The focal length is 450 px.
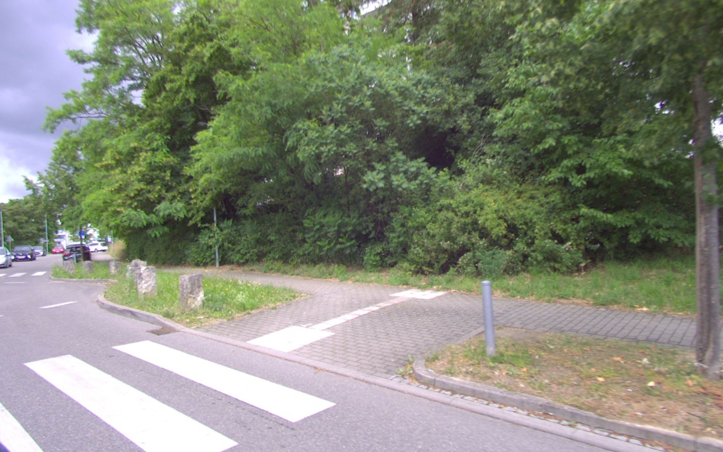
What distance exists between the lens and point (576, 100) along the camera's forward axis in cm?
432

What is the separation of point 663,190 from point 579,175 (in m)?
2.09

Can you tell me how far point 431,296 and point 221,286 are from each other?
4756 millimetres

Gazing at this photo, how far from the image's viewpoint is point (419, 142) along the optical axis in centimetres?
1639

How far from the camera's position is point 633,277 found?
311 inches

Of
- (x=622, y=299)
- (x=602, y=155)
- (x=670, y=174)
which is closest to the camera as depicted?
(x=622, y=299)

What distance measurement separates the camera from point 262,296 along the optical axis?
28.5ft

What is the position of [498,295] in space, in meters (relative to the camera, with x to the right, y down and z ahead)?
(2.34, 1.17, 7.70)

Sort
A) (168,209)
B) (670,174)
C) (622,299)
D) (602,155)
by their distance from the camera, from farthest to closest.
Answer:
(168,209) > (670,174) > (602,155) > (622,299)

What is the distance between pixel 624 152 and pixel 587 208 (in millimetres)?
1150

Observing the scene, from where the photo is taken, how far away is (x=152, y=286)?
9.86 meters

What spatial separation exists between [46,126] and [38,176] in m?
5.75

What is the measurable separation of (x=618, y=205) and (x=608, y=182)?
2.02 feet

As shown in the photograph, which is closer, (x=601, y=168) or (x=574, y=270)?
(x=601, y=168)

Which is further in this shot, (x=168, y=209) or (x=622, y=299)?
(x=168, y=209)

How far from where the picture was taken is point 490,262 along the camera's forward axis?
362 inches

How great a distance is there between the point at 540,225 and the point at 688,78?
5431 millimetres

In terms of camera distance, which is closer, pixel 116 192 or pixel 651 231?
pixel 651 231

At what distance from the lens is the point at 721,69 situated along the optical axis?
3.50 metres

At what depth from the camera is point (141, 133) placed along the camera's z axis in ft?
71.2

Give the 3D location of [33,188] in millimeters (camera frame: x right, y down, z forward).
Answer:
(-21128, -2362, 28619)

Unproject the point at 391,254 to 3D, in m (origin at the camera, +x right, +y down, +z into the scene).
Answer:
(0.82, 0.77, 12.26)

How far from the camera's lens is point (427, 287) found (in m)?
8.98
